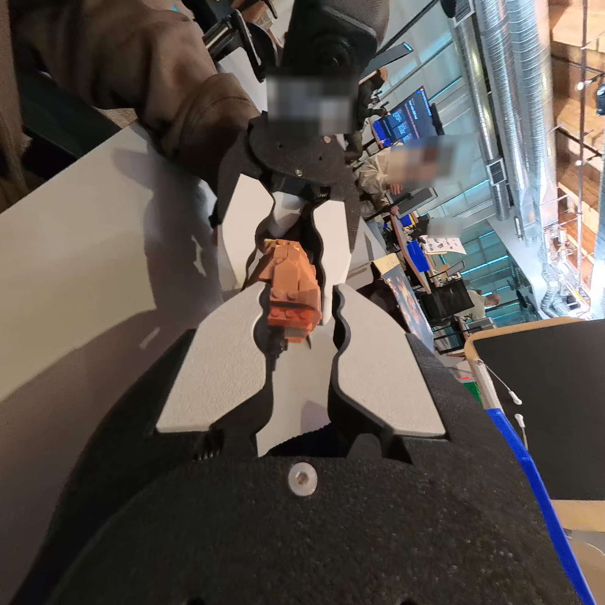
Need depth of the spot at (53, 234) from the camera. [centimetres] -> Around 16.3 centimetres
Please report how much more distance separates the camera from the spot at (597, 70) than from the spot at (208, 567). [centimetres] -> Around 317.6 centimetres
Compared with the spot at (240, 118), is the spot at (531, 360) closer to the camera? -> Nope
Would you say the spot at (37, 509) sits under 6 centimetres away from the camera? -> Nope
Depth estimate for the spot at (226, 431), please. [centimetres] -> Around 6.4 centimetres
What is the direct line distance between the spot at (226, 431) and the spot at (597, 70)? [centimetres] -> Around 573.3 centimetres
